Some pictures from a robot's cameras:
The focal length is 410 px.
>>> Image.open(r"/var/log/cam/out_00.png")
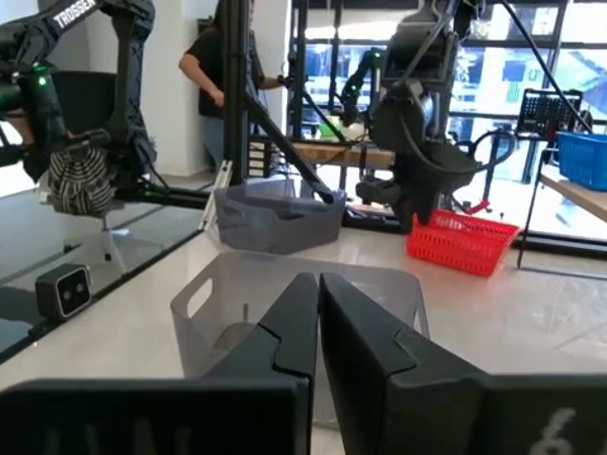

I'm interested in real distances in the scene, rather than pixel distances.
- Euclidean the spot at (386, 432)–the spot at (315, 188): 73.6 cm
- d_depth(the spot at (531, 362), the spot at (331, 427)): 9.4 cm
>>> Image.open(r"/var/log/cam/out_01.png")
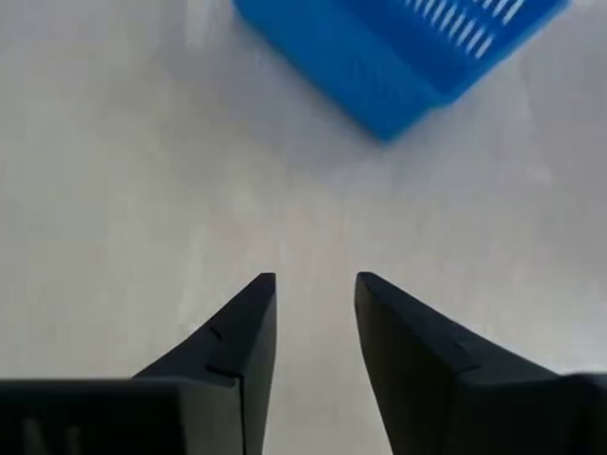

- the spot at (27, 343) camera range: 15.2 cm
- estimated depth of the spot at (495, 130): 22.0 cm
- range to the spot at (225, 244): 17.6 cm
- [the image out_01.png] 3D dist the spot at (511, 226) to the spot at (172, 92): 17.6 cm
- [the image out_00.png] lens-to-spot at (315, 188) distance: 79.0 cm
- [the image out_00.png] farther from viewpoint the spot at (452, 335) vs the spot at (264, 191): the spot at (264, 191)
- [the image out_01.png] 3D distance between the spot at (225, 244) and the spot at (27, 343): 8.3 cm
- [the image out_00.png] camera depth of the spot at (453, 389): 4.2 cm
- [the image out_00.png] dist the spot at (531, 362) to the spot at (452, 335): 7.6 cm
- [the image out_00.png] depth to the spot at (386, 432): 6.1 cm
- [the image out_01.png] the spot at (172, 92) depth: 20.5 cm
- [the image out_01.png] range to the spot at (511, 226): 19.9 cm
